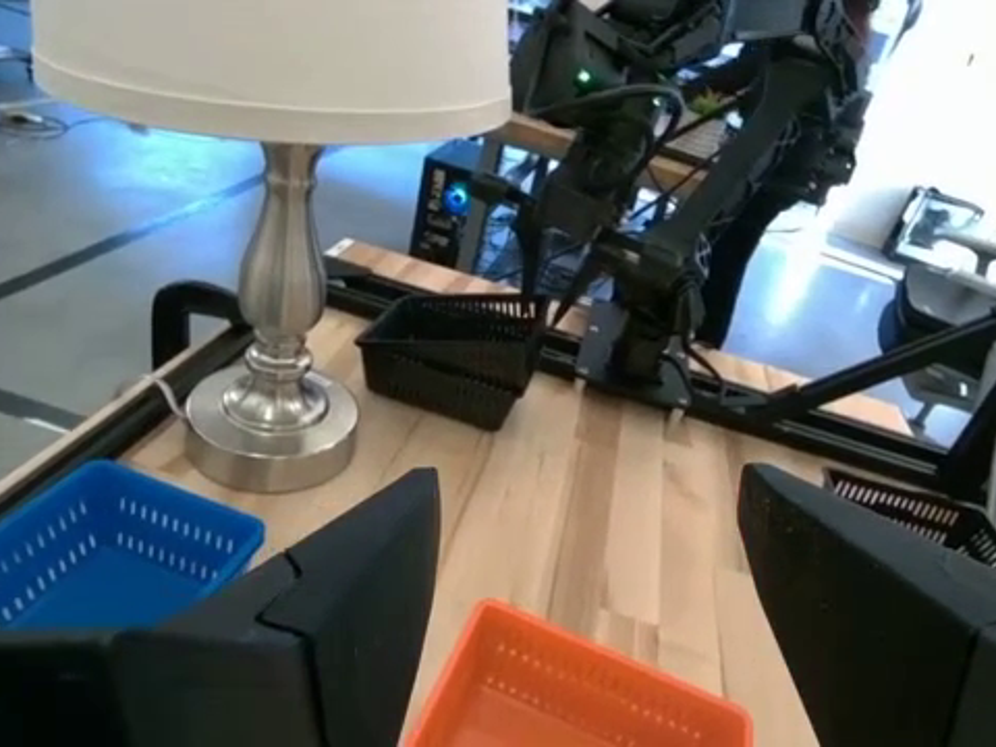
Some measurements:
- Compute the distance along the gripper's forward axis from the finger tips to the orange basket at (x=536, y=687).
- 7.9 in
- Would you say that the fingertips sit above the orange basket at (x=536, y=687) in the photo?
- yes
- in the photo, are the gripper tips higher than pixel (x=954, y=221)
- no
